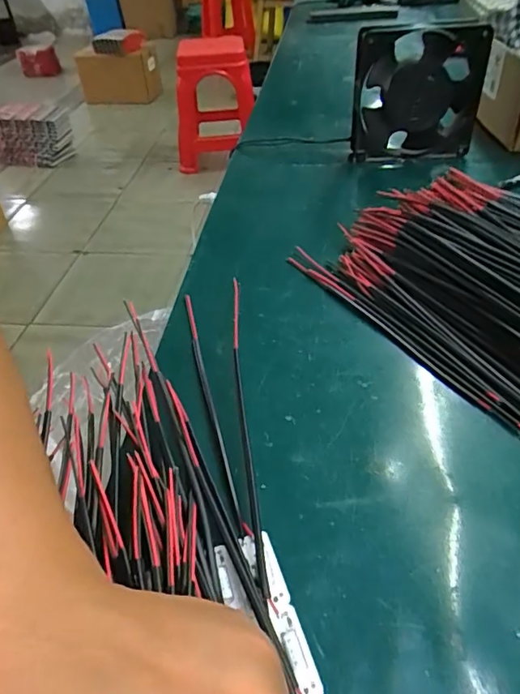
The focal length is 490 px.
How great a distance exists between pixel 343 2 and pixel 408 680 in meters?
1.31

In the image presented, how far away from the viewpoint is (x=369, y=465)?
0.848 feet

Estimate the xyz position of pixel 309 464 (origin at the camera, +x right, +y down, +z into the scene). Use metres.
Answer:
(0.027, 0.063, 0.261)

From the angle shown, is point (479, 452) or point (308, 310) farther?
point (308, 310)

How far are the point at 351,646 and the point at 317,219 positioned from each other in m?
0.33

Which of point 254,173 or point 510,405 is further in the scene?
point 254,173

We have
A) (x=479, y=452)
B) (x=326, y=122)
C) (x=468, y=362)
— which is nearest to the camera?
(x=479, y=452)

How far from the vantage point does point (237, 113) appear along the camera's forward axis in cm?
204.9

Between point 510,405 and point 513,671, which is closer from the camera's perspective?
point 513,671

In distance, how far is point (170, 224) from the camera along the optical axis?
1.70 meters

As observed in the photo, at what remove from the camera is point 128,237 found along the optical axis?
1697 millimetres

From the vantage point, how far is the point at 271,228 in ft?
1.42

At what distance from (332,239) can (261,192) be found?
4.62 inches

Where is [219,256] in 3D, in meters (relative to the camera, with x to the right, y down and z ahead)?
(-0.033, -0.074, 0.401)

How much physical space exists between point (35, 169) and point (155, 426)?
2209 mm

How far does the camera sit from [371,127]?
19.81 inches

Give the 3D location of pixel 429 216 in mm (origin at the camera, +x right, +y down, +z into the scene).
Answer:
(125, -96, 360)

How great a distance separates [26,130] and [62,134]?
0.471 feet

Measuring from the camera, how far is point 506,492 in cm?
24.4

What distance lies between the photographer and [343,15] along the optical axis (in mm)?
1002

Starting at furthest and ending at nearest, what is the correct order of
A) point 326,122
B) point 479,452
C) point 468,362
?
point 326,122 → point 468,362 → point 479,452

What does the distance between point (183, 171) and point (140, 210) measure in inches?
14.15

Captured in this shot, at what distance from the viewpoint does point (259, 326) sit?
34.2 centimetres
